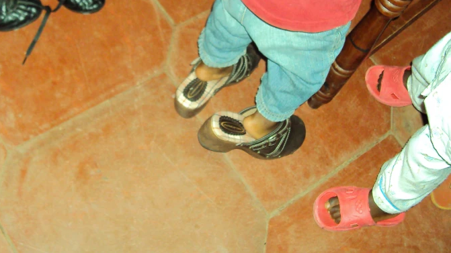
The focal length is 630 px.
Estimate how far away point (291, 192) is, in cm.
106.3
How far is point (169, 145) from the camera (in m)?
1.06
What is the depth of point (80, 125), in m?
1.06
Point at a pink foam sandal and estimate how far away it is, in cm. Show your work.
Location: (349, 210)
Endpoints: (313, 205), (404, 217)
Apparent size = sqrt((404 - 313)^2 + (217 - 205)^2) = 92 px
Actual size ≈ 15.0 cm
Depth = focal length * actual size / apparent size = 630 * 15.0 / 92 = 102.7 cm
